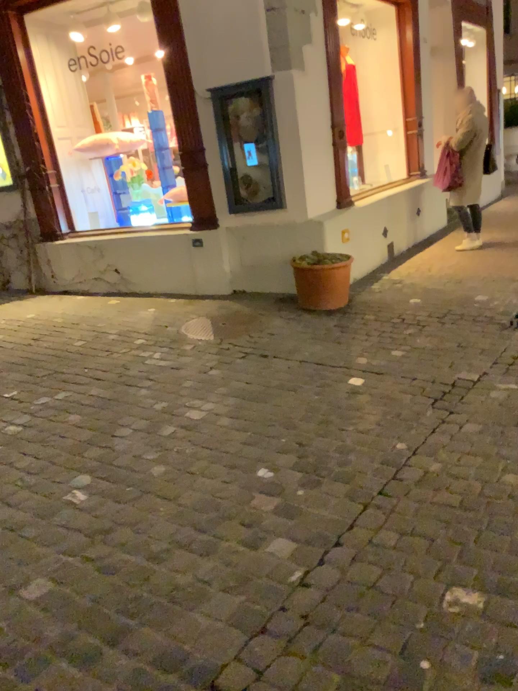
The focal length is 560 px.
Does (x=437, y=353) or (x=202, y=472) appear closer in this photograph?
(x=202, y=472)

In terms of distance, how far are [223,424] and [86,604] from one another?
1.24 metres

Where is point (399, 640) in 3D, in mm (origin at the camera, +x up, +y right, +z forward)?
(-836, 392, 1559)

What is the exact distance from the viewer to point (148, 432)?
2928 millimetres

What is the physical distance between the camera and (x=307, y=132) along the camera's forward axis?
486 cm

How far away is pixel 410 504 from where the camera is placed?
2.15 meters

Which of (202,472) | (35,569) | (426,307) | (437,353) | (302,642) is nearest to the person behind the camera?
(302,642)

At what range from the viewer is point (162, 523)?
2184mm

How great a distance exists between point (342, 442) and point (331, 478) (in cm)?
30

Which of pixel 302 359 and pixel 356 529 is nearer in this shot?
pixel 356 529

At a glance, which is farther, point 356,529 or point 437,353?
point 437,353

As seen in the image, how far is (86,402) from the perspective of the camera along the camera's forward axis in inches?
132

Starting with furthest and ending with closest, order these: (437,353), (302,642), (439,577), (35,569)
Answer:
(437,353)
(35,569)
(439,577)
(302,642)

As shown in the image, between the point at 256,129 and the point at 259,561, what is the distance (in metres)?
3.86

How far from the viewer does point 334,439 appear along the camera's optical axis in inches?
106

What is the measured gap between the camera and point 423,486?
226 cm

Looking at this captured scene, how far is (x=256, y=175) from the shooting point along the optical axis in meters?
4.97

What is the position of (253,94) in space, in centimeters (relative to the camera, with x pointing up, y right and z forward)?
(206, -4, 477)

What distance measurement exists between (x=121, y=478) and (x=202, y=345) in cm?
171

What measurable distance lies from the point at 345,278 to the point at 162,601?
335 centimetres

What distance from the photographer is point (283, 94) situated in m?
4.73

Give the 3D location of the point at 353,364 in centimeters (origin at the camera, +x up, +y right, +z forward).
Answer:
(-17, 60, 352)

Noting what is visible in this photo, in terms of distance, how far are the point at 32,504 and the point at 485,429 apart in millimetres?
2050
